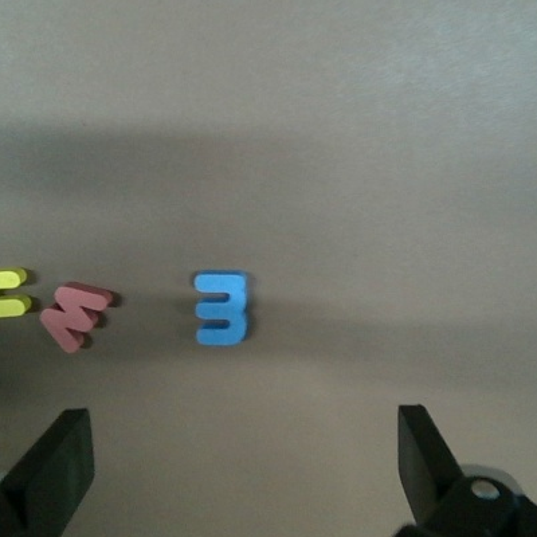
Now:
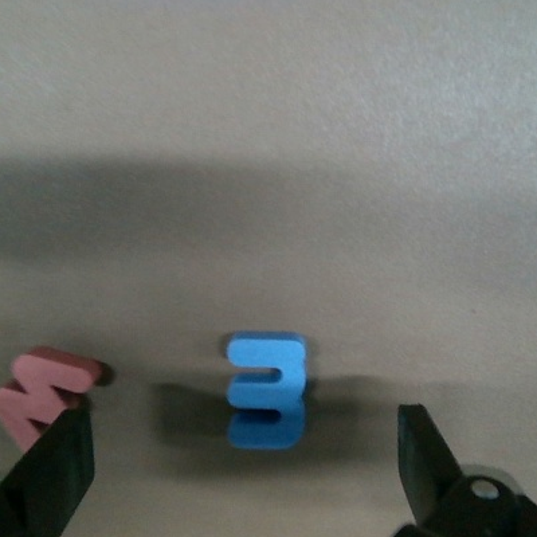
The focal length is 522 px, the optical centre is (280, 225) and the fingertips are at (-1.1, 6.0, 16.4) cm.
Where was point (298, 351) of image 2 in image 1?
[241, 282]
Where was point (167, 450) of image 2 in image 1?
[158, 346]
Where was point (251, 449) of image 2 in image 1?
[212, 344]
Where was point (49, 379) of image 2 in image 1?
[78, 302]
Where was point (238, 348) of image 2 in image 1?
[201, 280]
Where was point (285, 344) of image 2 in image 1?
[232, 277]
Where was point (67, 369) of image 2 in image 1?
[90, 296]
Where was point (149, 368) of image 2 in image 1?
[145, 293]
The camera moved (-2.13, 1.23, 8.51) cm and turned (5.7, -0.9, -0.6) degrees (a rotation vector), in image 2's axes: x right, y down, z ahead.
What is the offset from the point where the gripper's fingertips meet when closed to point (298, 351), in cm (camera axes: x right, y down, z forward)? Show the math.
In image 1: (241, 282)
Lens distortion: small
Corrected for the turn = (241, 282) rotated by (-5.7, 0.9, 0.6) degrees = (248, 335)
Disparity in x = 248 - 298 = -50 px
Pixels from centre = 248 - 280 = -32 px
Depth = (focal length * move right - pixels from centre * move ahead) / disparity = (522 * (-2.13) - (-32) * 8.51) / (-50) = (-1111.86 - (-272.32)) / (-50) = -839.54 / (-50) = 16.8 cm
Right of the camera = (x - centre x) * depth / focal length = (298 - 280) * 16.8 / 522 = 0.6 cm
Down from the camera = (y - centre y) * depth / focal length = (351 - 225) * 16.8 / 522 = 4.1 cm
From the fingertips = (right, down, depth) - fingertips = (0.6, 4.1, 16.8) - (-1.1, 6.0, 16.4) = (1.7, -1.9, 0.4) cm
Would the fingertips close on that exact spot? maybe
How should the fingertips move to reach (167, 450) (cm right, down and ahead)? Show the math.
In image 1: (158, 346)
Lens distortion: small
Corrected for the turn = (158, 346) rotated by (-5.7, 0.9, 0.6) degrees = (162, 400)
Disparity in y = 400 - 450 = -50 px
Pixels from centre = 400 - 225 = 175 px
Depth = (focal length * move down - pixels from centre * move ahead) / disparity = (522 * 1.23 - 175 * 8.51) / (-50) = (642.06 - 1489.25) / (-50) = -847.19 / (-50) = 16.9 cm
Right of the camera = (x - centre x) * depth / focal length = (167 - 280) * 16.9 / 522 = -3.7 cm
Down from the camera = (y - centre y) * depth / focal length = (450 - 225) * 16.9 / 522 = 7.3 cm
From the fingertips = (right, down, depth) - fingertips = (-3.7, 7.3, 16.9) - (-1.1, 6.0, 16.4) = (-2.6, 1.3, 0.5) cm
Would the fingertips close on that exact spot? maybe
